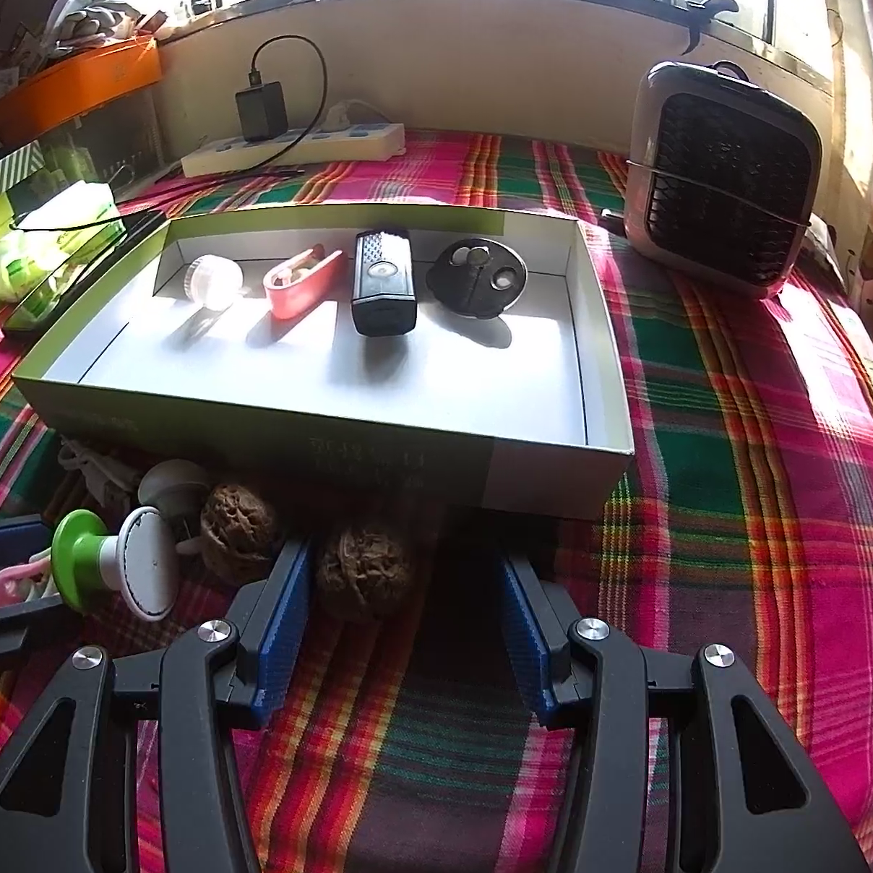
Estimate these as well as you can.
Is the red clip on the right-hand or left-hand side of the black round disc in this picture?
left
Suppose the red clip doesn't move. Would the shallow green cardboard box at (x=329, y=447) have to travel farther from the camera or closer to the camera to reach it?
farther
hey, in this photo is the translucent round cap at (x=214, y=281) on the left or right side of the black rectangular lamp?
left
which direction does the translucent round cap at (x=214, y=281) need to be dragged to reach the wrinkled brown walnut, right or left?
right
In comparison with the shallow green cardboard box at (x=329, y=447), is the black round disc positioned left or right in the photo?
right
